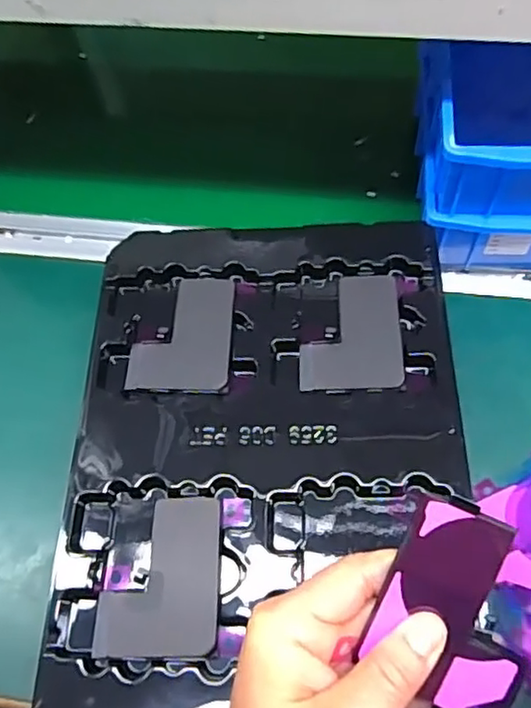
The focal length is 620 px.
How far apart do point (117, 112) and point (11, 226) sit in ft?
1.30

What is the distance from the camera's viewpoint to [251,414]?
1.134 ft

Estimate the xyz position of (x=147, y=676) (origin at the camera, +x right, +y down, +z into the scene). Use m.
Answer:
(-0.055, 0.150, 0.291)

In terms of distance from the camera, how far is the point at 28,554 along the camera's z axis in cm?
38.4

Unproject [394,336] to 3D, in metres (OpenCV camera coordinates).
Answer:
(0.076, -0.010, 0.363)

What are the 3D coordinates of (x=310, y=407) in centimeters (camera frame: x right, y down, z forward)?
(2.5, 3.0, 34.6)

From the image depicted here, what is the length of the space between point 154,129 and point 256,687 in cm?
80.6

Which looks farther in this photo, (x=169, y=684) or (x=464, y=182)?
(x=464, y=182)

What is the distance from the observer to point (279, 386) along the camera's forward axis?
1.171 feet

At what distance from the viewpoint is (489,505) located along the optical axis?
37.4 centimetres

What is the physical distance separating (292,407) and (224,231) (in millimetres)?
128

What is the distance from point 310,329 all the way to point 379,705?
0.681 feet

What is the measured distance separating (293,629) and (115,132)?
76.4 cm

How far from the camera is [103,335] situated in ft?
1.23

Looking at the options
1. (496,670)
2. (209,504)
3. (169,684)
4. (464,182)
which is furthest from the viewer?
(464,182)

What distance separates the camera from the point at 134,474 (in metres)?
0.33

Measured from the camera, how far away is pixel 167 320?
383mm

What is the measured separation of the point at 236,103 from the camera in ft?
2.90

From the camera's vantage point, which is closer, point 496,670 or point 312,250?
point 496,670

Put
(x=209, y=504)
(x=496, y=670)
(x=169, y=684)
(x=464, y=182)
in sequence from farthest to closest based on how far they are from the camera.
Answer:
(x=464, y=182), (x=209, y=504), (x=169, y=684), (x=496, y=670)

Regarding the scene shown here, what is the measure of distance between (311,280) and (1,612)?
10.76 inches

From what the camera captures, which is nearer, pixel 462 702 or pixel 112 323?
pixel 462 702

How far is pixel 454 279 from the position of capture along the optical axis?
1.507 ft
